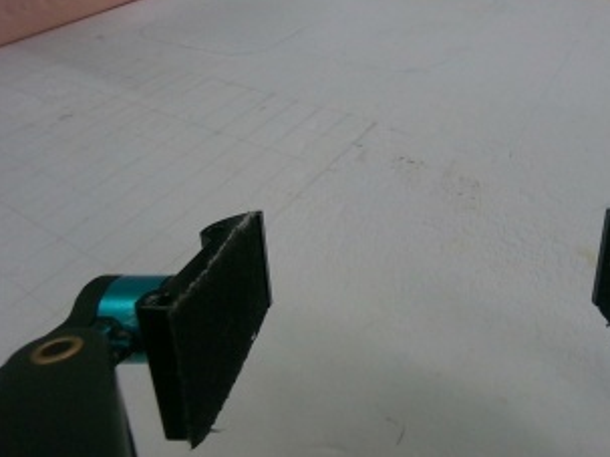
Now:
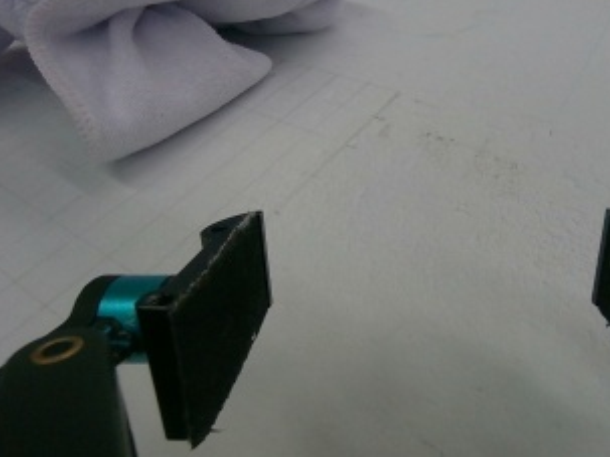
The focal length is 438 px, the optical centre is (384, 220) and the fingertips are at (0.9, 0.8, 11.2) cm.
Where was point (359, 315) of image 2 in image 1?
[337, 316]
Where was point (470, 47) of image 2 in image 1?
[441, 80]
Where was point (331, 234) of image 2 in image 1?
[312, 246]
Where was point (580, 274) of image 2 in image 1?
[531, 276]
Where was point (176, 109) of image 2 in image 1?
[174, 139]
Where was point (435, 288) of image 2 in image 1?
[403, 291]
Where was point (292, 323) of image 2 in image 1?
[279, 325]
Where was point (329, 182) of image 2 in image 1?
[311, 201]
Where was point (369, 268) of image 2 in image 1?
[345, 275]
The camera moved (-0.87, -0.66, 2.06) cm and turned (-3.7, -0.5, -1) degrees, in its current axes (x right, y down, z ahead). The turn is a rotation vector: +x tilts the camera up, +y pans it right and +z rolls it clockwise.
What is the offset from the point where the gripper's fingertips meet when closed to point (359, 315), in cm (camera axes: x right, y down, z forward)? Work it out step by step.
Same point in image 1: (337, 316)
Lens distortion: small
Corrected for the turn = (337, 316) rotated by (3.7, 0.5, 1) degrees = (340, 286)
Shift in y = 286 − 315 = -29 px
Pixels from centre = 286 − 220 = 66 px
Depth = (focal length × move down − pixels from centre × move ahead) ÷ shift = (438 × (-0.66) − 66 × 2.06) ÷ (-29) = (-289.08 − 135.96) ÷ (-29) = -425.04 ÷ (-29) = 14.7 cm
Right of the camera = (x − centre x) × depth ÷ focal length = (359 − 384) × 14.7 ÷ 438 = -0.8 cm
Down from the camera = (y − centre y) × depth ÷ focal length = (315 − 220) × 14.7 ÷ 438 = 3.2 cm
From the fingertips = (right, down, depth) − fingertips = (-0.8, 3.2, 14.7) − (0.9, 0.8, 11.2) = (-1.7, 2.4, 3.5) cm
Would the fingertips close on that exact spot? no
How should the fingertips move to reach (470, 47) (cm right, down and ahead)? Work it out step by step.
Same point in image 1: (441, 80)
Lens distortion: small
Corrected for the turn = (441, 80) rotated by (3.7, 0.5, 1) degrees = (449, 49)
Shift in x = 449 − 470 = -21 px
Pixels from centre = 449 − 384 = 65 px
Depth = (focal length × move right − pixels from centre × move ahead) ÷ shift = (438 × (-0.87) − 65 × 2.06) ÷ (-21) = (-381.06 − 133.9) ÷ (-21) = -514.96 ÷ (-21) = 24.5 cm
Right of the camera = (x − centre x) × depth ÷ focal length = (470 − 384) × 24.5 ÷ 438 = 4.8 cm
Down from the camera = (y − centre y) × depth ÷ focal length = (47 − 220) × 24.5 ÷ 438 = -9.7 cm
From the fingertips = (right, down, depth) − fingertips = (4.8, -9.7, 24.5) − (0.9, 0.8, 11.2) = (3.9, -10.5, 13.3) cm
Would the fingertips close on that exact spot? no
